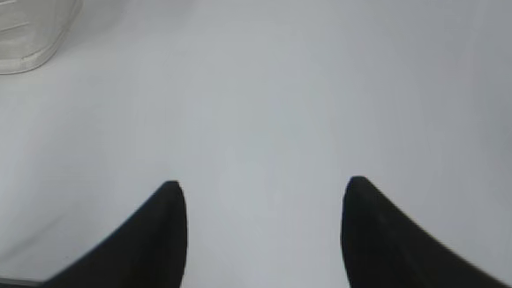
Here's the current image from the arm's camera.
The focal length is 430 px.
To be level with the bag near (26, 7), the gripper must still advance 12.9 inches.
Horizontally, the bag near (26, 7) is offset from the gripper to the left.
